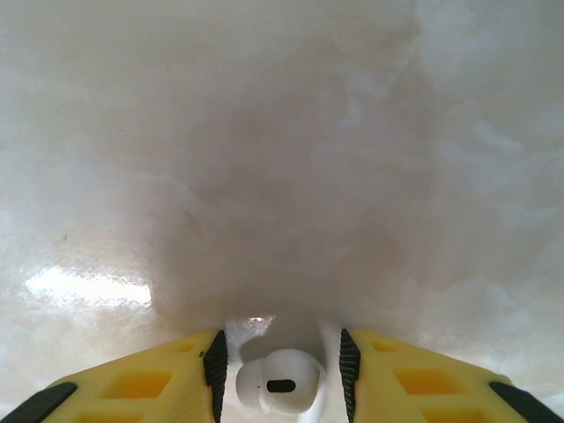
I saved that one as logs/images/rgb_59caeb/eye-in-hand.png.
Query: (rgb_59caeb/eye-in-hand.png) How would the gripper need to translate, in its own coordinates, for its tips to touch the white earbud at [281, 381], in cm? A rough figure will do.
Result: Left by 0cm; down by 0cm; back by 1cm.
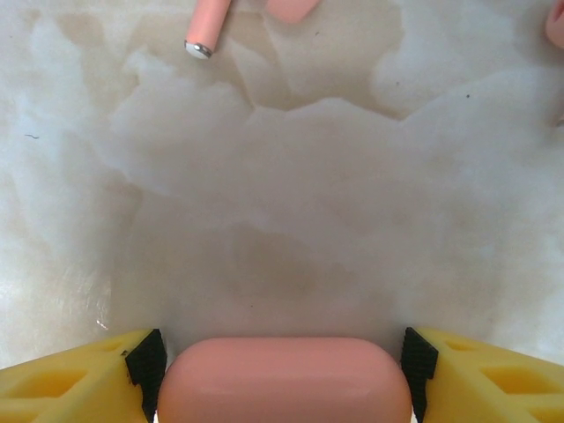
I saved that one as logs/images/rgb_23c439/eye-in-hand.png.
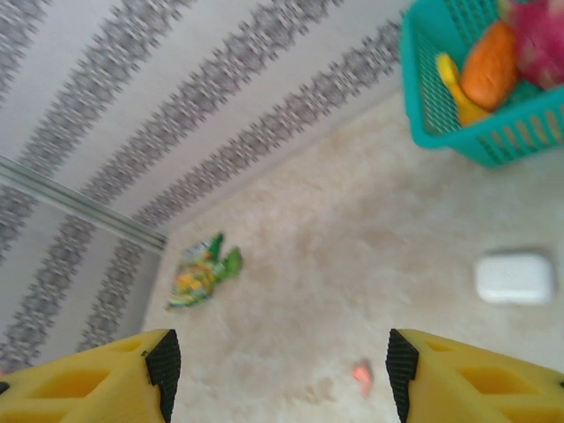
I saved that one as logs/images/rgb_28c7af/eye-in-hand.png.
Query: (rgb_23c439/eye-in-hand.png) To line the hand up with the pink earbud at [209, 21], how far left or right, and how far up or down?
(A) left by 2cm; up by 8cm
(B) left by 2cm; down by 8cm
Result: A
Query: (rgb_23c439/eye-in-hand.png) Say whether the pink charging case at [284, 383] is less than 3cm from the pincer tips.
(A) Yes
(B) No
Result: A
